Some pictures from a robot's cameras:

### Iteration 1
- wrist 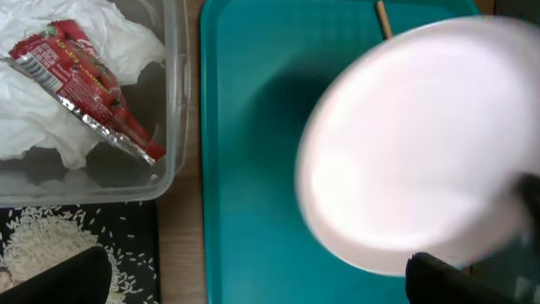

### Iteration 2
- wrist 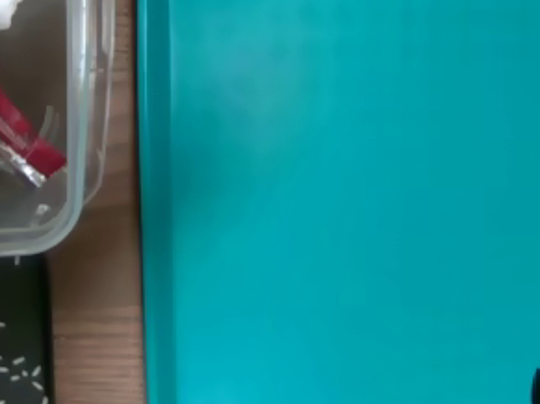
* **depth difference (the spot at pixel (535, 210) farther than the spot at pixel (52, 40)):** 9.0 cm
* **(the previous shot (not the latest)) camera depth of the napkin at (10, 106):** 24.6 cm
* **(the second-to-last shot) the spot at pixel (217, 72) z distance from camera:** 30.1 cm
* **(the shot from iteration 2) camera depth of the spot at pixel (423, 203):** 34.6 cm
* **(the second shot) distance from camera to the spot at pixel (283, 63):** 31.3 cm
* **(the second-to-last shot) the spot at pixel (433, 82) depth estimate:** 19.6 cm
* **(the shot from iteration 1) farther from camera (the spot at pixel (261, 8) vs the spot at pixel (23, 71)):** the spot at pixel (261, 8)
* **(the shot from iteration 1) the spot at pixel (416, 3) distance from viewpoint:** 33.5 cm
